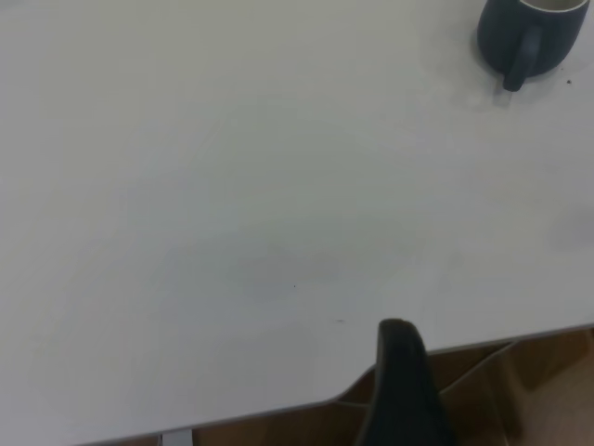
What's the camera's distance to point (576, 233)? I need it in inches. Maybe 19.9 in.
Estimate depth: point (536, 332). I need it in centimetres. It's roughly 47.0 cm from the lens.
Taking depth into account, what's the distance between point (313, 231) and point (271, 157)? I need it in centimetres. Estimated: 8.7 cm.
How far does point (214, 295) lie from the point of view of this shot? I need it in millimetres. Roughly 482 mm from the viewpoint.
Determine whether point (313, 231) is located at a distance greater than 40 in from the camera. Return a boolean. False
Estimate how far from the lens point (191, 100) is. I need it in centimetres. Estimated at 56.7 cm.
